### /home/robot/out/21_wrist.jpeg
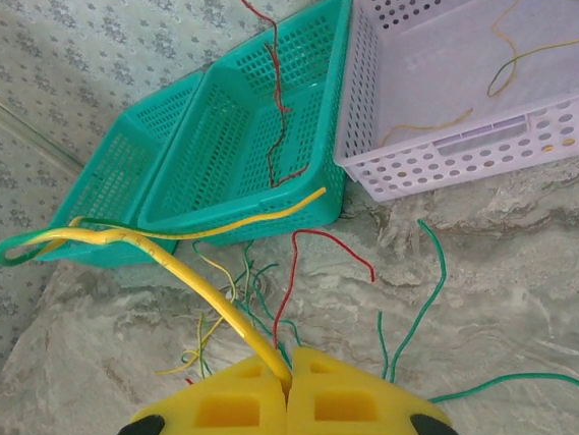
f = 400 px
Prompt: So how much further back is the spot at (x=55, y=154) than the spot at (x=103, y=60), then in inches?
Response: My estimate is 7.7 in.

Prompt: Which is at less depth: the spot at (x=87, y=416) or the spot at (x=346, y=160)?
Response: The spot at (x=346, y=160) sits closer.

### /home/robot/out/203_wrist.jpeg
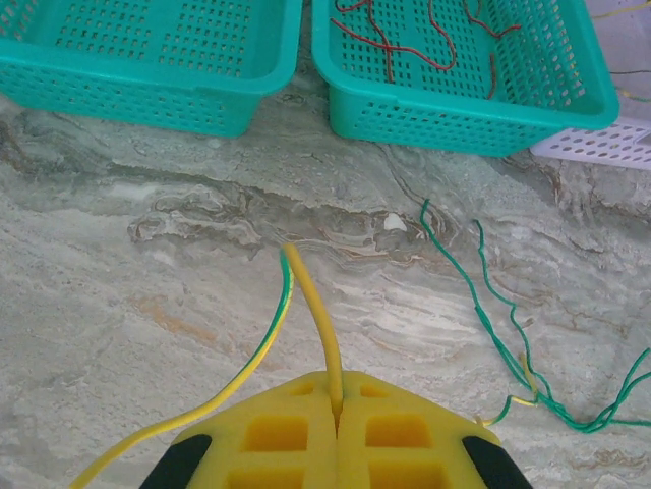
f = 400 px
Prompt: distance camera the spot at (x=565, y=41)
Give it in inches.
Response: I'd say 15.1 in.

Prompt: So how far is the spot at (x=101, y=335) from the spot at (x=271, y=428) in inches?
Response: It's about 10.4 in.

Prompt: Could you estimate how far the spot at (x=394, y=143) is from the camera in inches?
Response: Around 15.4 in.

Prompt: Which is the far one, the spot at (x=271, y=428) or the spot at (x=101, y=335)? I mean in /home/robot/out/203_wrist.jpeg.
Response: The spot at (x=101, y=335), it's more distant.

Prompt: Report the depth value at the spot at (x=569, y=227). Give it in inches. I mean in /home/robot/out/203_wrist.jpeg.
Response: I'd estimate 16.1 in.

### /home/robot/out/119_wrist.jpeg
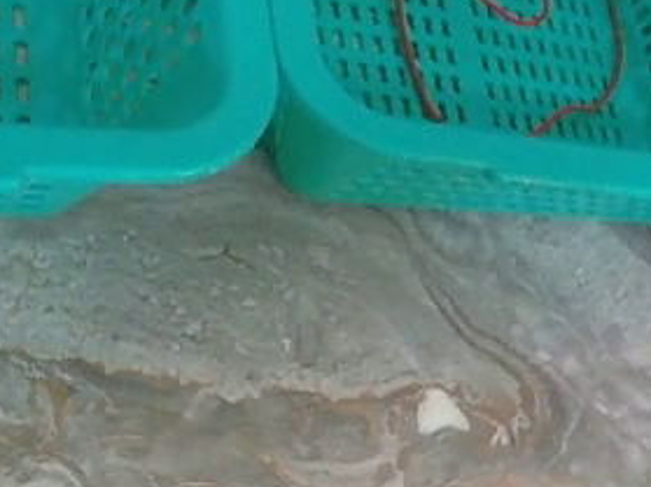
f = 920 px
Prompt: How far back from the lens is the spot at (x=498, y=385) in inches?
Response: Depth: 14.2 in.

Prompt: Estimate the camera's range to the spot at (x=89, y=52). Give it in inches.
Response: 13.1 in or so.

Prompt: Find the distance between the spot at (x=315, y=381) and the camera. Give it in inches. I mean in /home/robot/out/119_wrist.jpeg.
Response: Estimated at 13.2 in.

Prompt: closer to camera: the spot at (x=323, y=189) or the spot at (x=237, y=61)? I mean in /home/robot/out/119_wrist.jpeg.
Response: The spot at (x=237, y=61) is closer.

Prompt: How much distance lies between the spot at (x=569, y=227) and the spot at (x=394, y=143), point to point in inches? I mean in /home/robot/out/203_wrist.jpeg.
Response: My estimate is 7.9 in.

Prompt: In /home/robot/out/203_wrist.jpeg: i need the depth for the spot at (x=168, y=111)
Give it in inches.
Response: About 12.2 in from the camera.

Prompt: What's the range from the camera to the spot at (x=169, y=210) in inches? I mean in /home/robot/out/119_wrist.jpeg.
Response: Depth: 13.5 in.

